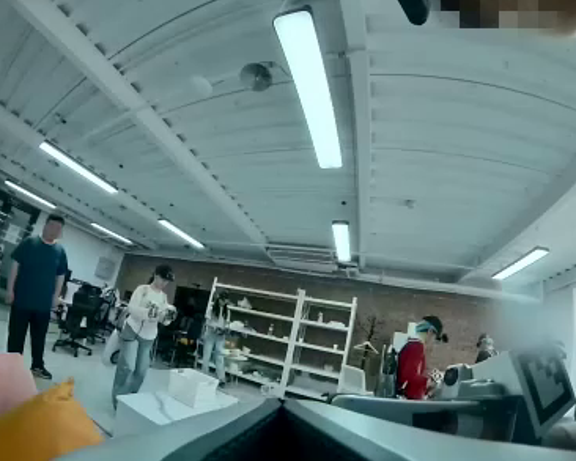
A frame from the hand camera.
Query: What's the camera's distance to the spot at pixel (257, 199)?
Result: 139.5 in.
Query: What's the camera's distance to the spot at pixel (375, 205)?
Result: 118.6 in.
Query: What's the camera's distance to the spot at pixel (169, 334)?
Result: 150.0 in.
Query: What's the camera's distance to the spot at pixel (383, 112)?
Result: 72.9 in.
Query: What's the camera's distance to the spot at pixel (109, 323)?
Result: 156.3 in.
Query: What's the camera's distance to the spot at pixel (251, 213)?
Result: 156.7 in.
